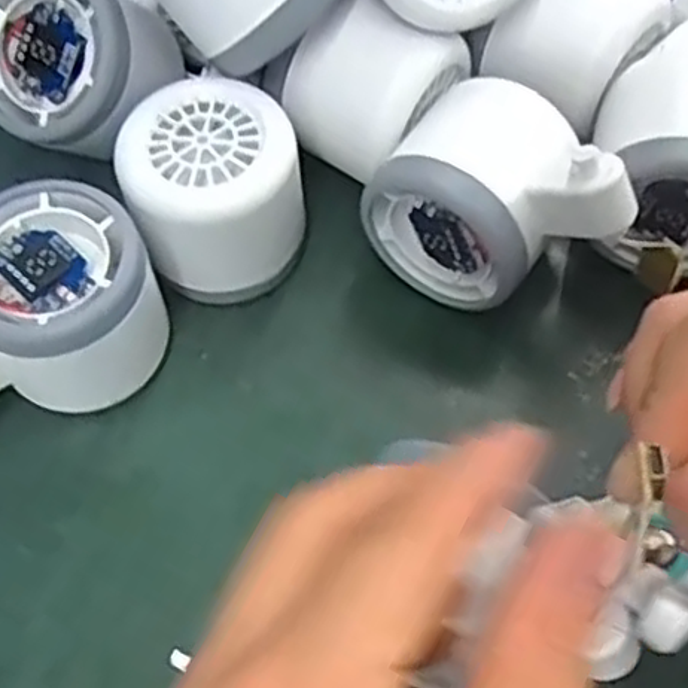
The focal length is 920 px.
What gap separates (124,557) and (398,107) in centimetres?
17.1

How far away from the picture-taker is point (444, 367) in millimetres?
315

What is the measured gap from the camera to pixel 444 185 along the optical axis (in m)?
0.279

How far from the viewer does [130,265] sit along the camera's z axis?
0.917 ft

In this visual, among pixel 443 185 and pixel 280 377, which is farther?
pixel 280 377

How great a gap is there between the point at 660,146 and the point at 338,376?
123 mm

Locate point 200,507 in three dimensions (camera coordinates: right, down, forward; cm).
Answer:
(-4.6, 5.2, 29.1)

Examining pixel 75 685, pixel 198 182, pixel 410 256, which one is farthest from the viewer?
pixel 410 256

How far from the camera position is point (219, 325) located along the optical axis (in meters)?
0.327

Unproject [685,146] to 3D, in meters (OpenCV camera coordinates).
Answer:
(0.103, -0.059, 0.285)

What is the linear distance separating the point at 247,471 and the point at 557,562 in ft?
0.511

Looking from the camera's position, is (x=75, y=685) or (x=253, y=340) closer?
(x=75, y=685)

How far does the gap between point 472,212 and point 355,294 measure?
0.207 ft

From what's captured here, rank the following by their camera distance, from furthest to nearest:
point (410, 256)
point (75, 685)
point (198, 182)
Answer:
point (410, 256) > point (198, 182) > point (75, 685)

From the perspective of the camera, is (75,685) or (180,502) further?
(180,502)

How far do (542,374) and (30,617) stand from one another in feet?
0.600

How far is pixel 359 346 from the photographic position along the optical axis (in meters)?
0.319

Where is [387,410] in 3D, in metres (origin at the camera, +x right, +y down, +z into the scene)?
(0.015, 0.022, 0.306)

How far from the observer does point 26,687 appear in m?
0.262

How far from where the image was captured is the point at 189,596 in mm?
275

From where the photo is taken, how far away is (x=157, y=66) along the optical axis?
12.76 inches

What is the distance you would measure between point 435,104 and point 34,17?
13.5 cm

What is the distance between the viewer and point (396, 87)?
312mm
